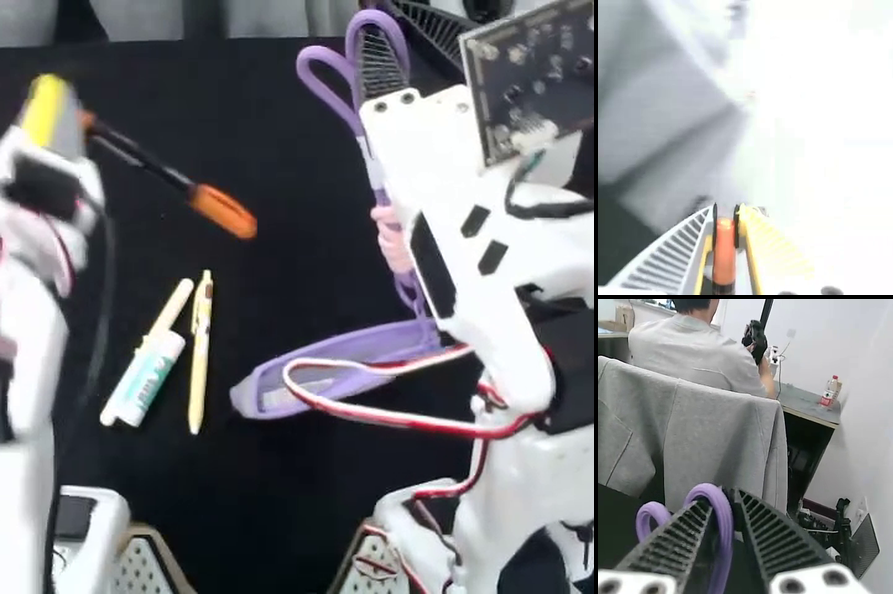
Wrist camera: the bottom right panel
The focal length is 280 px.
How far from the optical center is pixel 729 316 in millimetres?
1929

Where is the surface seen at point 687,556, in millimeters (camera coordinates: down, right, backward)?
(35, -19, -90)

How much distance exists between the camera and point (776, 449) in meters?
0.756

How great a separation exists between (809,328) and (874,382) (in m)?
0.542

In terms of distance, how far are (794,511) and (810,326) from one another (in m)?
1.239

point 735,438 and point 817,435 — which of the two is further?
point 817,435

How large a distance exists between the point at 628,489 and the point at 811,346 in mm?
1552

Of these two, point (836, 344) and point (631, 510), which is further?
point (836, 344)

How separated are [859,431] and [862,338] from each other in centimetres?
58.1

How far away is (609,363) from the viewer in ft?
2.014

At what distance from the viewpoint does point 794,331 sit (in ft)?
6.037

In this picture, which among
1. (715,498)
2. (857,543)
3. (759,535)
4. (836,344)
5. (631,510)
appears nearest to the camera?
(759,535)

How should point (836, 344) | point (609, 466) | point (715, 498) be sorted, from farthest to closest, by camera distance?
point (836, 344) > point (609, 466) > point (715, 498)

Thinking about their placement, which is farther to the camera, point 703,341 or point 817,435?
point 817,435

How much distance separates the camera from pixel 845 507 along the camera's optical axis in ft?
6.035

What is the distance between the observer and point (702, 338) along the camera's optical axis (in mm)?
805

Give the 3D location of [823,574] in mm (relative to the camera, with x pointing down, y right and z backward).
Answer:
(35, 21, -76)

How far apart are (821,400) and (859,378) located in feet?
0.908

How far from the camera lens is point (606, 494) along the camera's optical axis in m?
0.579

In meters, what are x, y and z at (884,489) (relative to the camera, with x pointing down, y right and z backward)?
(0.205, 0.660, -1.322)

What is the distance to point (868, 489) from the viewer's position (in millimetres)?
1543

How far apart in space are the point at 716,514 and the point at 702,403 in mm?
554

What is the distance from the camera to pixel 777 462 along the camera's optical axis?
2.537ft
